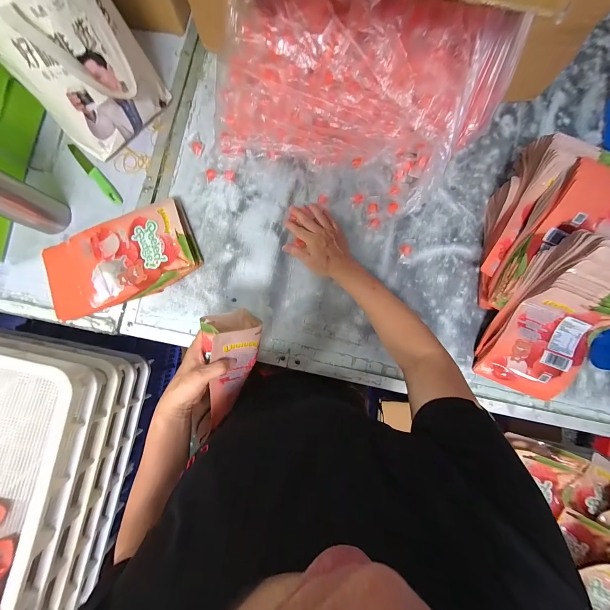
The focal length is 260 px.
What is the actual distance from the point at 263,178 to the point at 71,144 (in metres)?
0.448

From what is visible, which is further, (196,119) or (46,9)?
(196,119)

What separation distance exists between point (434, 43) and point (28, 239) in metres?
0.887

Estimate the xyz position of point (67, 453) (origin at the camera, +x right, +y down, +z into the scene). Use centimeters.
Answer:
(-46.4, 28.9, 50.4)

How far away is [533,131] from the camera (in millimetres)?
573

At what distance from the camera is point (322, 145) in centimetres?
53.9

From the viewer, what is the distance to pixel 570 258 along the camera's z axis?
41.2 centimetres

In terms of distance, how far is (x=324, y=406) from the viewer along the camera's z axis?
484 millimetres

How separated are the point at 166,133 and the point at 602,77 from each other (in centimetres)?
99.9

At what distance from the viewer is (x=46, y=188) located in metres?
0.570

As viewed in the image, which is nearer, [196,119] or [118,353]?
[196,119]

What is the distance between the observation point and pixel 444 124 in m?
0.433

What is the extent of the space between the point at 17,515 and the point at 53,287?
16.80 inches

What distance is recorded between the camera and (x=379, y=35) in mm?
440

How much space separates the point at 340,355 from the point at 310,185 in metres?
0.375

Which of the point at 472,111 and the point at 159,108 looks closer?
the point at 472,111

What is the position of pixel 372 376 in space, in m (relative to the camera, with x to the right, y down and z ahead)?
(0.137, 0.145, 0.527)

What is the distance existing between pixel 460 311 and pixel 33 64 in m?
0.857

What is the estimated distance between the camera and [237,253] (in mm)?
561

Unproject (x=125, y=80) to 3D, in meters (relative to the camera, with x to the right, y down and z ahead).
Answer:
(-0.320, -0.400, 0.460)

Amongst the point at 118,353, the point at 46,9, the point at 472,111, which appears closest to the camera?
the point at 46,9

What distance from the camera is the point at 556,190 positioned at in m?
0.449

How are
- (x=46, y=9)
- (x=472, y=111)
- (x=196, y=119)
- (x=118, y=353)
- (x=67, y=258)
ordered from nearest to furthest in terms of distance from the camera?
(x=46, y=9) → (x=472, y=111) → (x=67, y=258) → (x=196, y=119) → (x=118, y=353)
